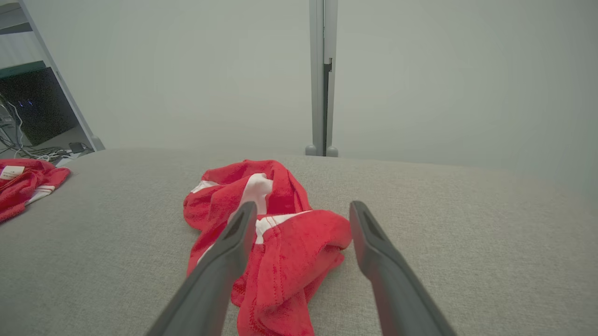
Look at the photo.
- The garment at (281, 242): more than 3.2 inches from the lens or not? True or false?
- True.
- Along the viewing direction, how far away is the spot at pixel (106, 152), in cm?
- Roughly 56.4 centimeters.
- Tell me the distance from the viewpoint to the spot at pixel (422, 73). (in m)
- Roughly 0.599 meters.
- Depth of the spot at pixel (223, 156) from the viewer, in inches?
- Roughly 19.2 inches.
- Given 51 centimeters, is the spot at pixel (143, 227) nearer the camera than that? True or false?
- True.
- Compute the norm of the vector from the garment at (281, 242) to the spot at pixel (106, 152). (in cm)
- Roughly 61.7 centimeters.
